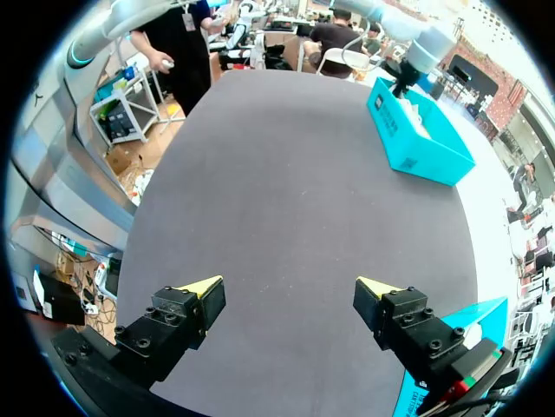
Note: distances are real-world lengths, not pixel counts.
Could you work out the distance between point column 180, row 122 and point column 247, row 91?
About 152.4 cm.

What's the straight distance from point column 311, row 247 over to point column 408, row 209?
About 27.1 cm.

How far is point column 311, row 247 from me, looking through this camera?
About 33.4 cm.

